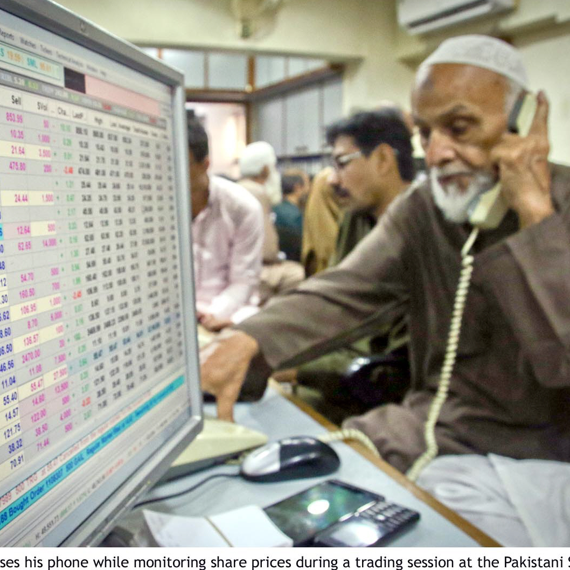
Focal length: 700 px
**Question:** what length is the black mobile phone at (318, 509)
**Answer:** 10.8 centimeters

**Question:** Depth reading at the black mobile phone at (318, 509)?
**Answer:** 69.3 centimeters

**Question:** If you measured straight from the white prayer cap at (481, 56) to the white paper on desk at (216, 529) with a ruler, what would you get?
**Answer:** 74.3 centimeters

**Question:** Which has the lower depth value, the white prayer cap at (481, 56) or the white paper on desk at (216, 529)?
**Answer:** the white paper on desk

